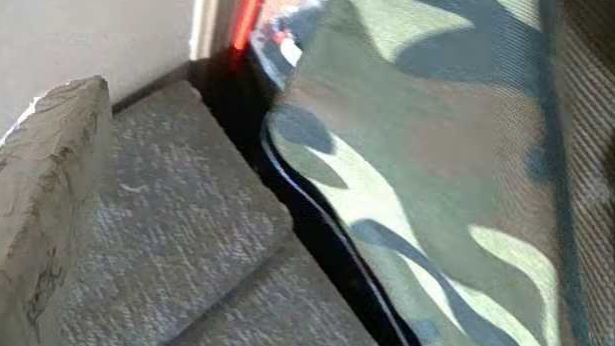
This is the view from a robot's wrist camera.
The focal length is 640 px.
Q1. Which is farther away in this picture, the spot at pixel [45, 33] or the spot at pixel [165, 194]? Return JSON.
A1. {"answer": "spot at pixel [165, 194]"}

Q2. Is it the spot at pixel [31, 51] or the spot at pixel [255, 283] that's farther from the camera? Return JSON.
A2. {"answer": "spot at pixel [255, 283]"}

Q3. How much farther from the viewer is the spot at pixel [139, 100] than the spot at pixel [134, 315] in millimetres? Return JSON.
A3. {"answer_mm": 127}

